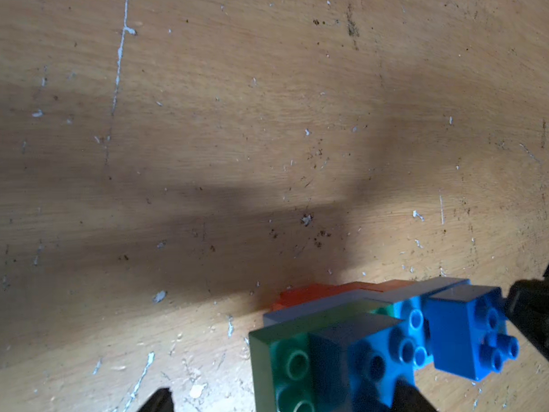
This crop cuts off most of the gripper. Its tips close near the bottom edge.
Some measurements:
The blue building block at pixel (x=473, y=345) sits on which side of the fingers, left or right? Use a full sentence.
Horizontally, the blue building block at pixel (x=473, y=345) is offset from the gripper to the right.
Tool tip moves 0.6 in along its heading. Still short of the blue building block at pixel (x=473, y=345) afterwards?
yes
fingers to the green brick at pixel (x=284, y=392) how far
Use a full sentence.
The gap from the gripper tips to the green brick at pixel (x=284, y=392) is around 0.005 m.
